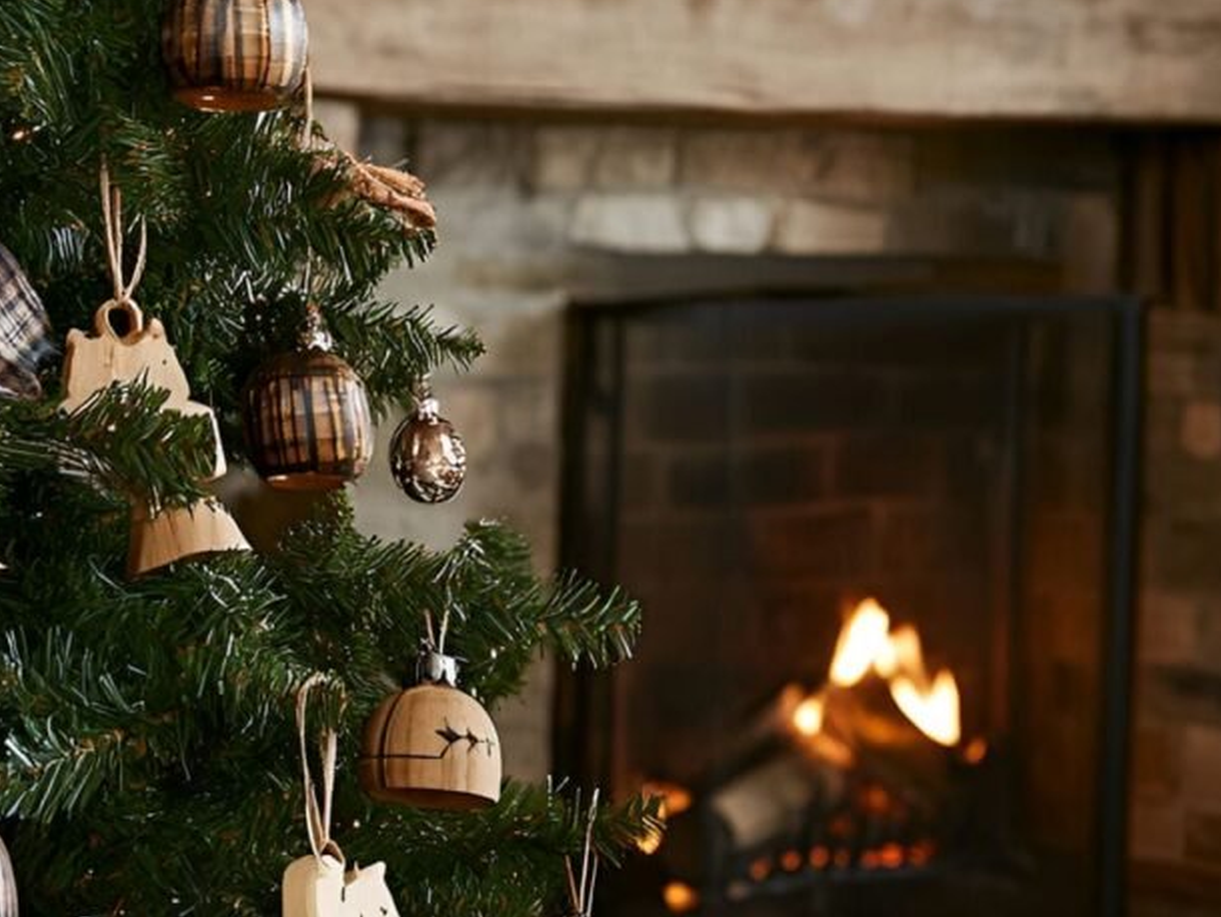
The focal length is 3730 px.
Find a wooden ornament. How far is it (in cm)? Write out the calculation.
Position in the image: (161, 369)
Opposite edges: (105, 303), (195, 553)
Size in pixels = sqrt((195 - 105)^2 + (553 - 303)^2) = 266 px
True size ≈ 9.2 cm
Distance = focal length * true size / size in pixels = 3730 * 9.2 / 266 = 129.0 cm
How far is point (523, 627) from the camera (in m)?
1.35
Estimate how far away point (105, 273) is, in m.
1.35
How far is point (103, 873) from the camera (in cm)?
129.4
